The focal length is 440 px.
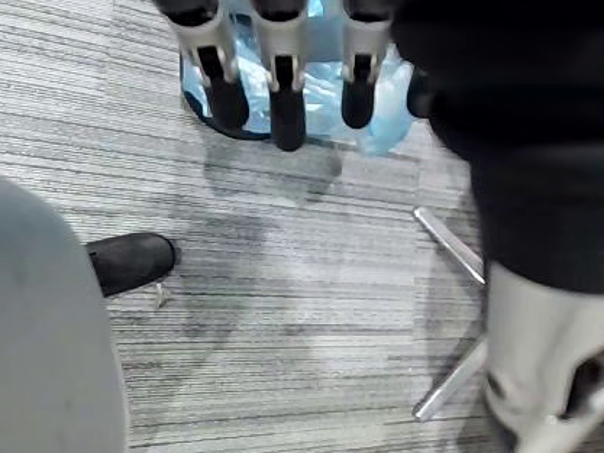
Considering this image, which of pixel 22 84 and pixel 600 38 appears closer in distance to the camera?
pixel 600 38

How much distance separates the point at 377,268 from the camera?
654mm

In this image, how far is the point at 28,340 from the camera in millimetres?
160

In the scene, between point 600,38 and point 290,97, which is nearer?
point 600,38

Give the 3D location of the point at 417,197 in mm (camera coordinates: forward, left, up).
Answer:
(692, -188, 48)

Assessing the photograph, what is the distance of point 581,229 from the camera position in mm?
56

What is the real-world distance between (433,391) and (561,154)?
0.680m

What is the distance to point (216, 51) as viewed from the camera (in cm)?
13.1

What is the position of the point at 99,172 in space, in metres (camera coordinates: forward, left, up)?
(0.533, 0.238, 0.065)

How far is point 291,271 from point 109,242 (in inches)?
9.02

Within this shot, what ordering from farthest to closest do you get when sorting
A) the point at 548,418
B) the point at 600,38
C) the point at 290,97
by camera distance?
the point at 290,97, the point at 548,418, the point at 600,38

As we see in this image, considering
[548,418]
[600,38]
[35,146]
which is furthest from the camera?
[35,146]

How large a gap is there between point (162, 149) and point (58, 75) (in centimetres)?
13.8

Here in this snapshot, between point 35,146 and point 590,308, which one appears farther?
point 35,146

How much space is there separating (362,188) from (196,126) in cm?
25.5

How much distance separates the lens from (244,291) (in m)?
0.582

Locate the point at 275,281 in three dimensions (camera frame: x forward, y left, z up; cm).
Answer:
(59.8, 3.4, -7.3)

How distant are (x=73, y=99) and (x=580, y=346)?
1.916ft

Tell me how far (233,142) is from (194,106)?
2.64 inches

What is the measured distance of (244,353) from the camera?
1.885 feet

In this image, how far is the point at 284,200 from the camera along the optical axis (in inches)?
24.12

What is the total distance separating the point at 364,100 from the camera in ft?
0.521

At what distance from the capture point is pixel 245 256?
0.586 metres
